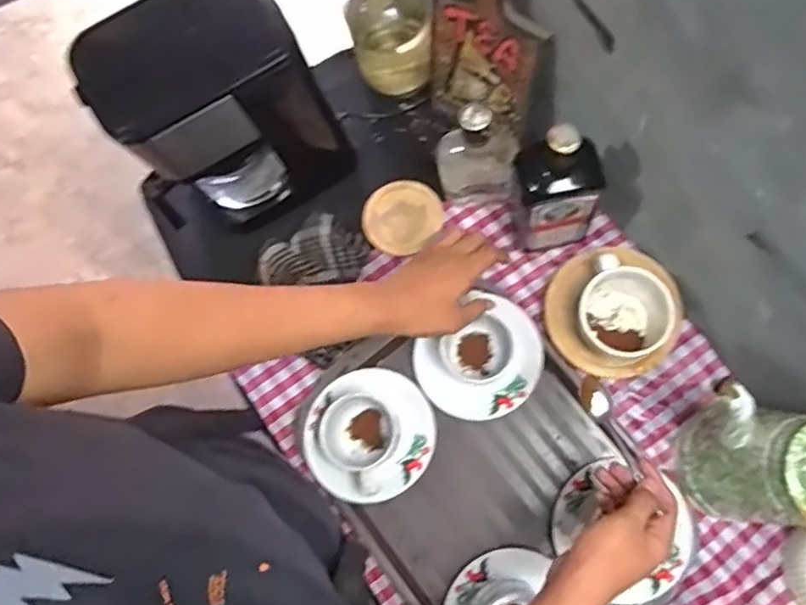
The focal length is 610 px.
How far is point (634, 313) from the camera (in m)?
0.65
